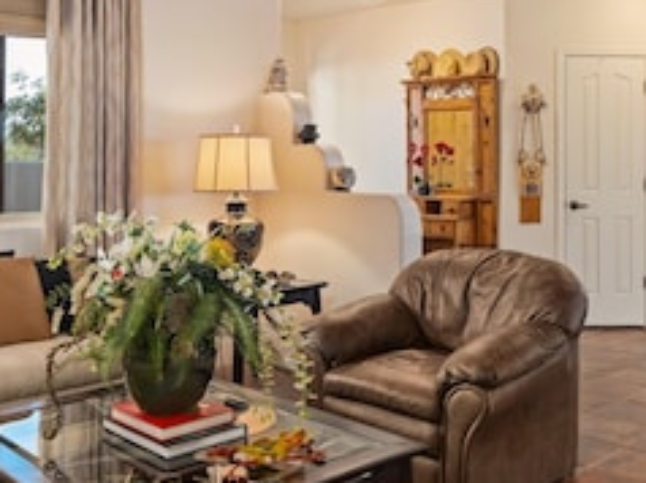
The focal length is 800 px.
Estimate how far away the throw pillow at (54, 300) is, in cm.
383.6
